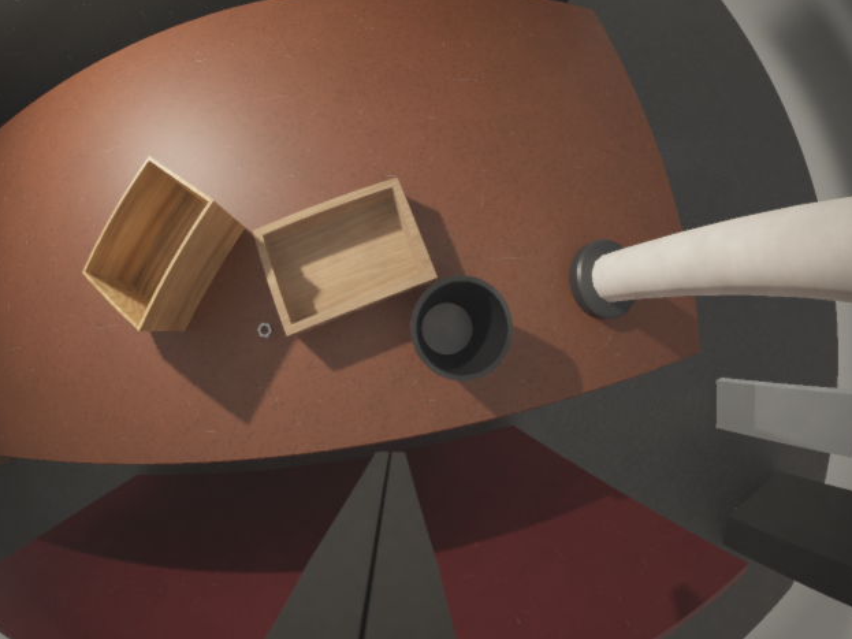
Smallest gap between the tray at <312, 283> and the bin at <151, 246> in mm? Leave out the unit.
26
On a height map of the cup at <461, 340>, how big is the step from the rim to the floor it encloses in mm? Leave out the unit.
62
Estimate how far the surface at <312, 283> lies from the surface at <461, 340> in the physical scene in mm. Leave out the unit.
154
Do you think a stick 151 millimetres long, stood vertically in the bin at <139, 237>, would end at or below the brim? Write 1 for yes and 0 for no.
0
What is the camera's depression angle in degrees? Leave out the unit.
81
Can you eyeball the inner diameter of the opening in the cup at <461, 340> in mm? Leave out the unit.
76
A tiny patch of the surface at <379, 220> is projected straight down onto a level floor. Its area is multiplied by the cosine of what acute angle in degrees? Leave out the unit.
0
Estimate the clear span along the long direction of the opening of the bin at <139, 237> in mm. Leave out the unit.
119
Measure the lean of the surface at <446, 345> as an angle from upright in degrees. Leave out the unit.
89
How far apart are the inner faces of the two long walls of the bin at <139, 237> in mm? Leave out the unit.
91
